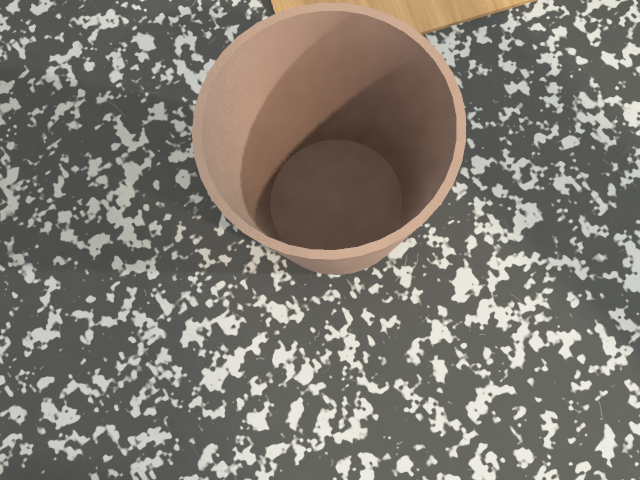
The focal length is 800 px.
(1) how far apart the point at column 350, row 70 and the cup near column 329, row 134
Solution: 0.048 m
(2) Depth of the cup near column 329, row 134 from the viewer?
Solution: 0.341 m
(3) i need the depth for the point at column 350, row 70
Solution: 0.297 m
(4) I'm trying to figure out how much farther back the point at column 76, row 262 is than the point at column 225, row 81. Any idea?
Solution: 0.071 m
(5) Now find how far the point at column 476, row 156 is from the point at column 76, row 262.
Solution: 0.176 m
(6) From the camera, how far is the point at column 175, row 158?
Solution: 0.350 m
